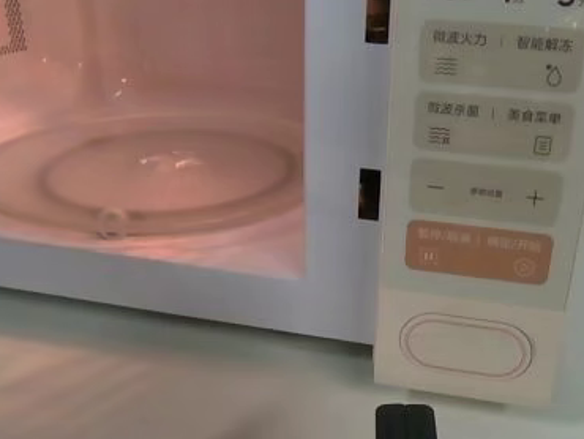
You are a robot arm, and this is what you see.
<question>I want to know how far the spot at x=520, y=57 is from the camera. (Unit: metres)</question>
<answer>Roughly 0.211 m</answer>
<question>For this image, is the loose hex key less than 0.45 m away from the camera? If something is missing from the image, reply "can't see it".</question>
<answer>can't see it</answer>
